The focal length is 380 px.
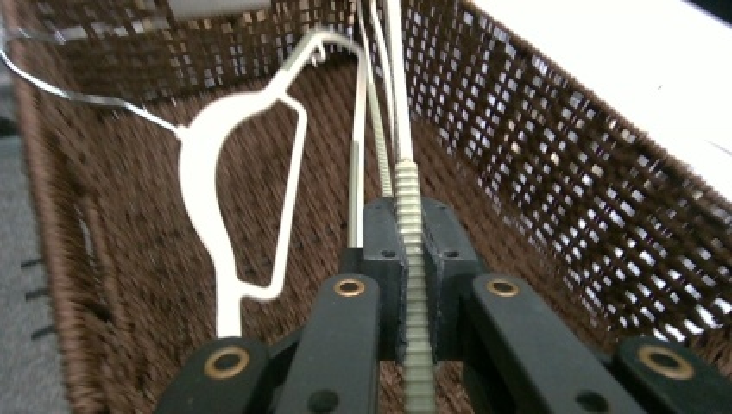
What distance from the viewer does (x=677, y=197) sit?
0.189 m

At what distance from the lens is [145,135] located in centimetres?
29.8

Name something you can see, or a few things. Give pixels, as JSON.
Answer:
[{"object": "white hanger", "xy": [214, 173]}]

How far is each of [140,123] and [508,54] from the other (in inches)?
11.26

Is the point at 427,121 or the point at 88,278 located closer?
the point at 88,278

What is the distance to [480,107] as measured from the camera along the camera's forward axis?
11.16 inches

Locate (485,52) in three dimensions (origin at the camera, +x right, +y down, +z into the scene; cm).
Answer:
(8.3, -10.7, 25.9)

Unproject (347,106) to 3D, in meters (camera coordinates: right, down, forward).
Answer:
(-0.018, -0.095, 0.352)

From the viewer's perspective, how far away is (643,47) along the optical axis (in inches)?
20.54

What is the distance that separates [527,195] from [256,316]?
8.18 inches

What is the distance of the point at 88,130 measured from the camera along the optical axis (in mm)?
244

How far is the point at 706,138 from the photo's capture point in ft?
1.354

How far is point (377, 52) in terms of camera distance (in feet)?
1.232

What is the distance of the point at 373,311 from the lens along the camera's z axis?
6.6 centimetres

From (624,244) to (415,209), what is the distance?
0.188 m

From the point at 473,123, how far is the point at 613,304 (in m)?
0.160

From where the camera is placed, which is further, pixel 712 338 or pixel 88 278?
pixel 712 338

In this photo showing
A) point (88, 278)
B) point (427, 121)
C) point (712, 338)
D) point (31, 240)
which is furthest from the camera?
point (31, 240)
